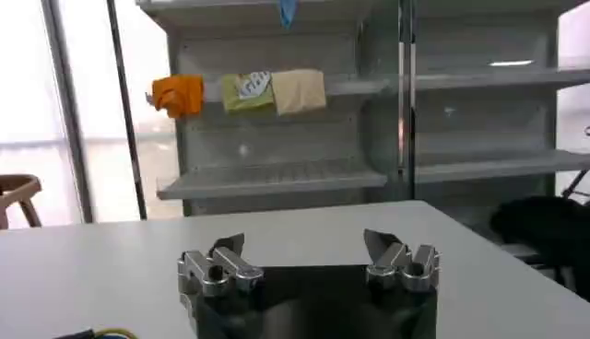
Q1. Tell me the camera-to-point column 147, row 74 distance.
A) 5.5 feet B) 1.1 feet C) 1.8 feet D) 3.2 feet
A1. A

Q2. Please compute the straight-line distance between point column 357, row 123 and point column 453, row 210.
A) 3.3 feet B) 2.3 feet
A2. B

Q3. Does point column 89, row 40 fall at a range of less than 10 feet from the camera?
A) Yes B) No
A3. A

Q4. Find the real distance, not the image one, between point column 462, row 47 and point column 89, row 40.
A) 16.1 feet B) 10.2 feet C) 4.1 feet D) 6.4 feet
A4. D

